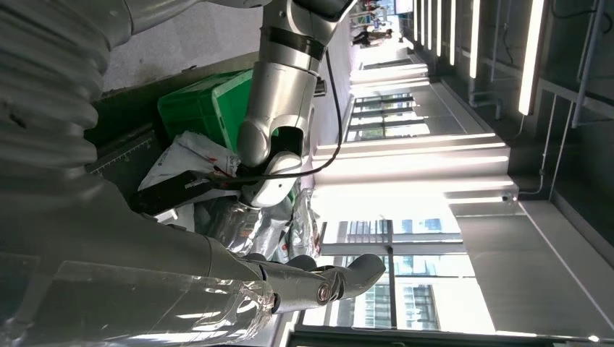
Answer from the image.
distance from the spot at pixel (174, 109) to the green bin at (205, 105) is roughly 5.9 centimeters
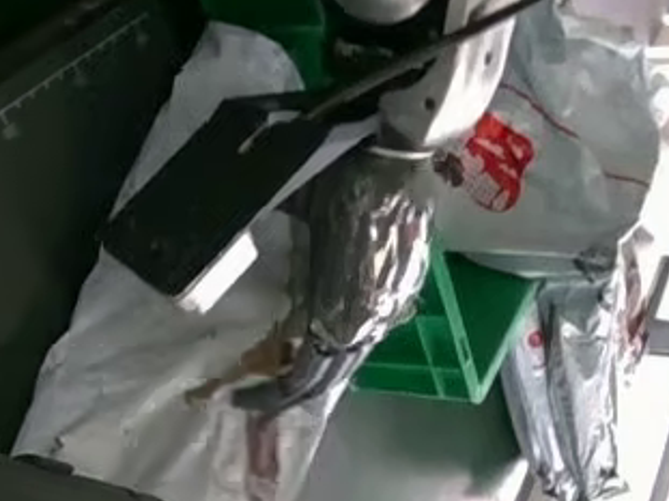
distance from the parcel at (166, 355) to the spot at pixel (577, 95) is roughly 44.5 centimeters
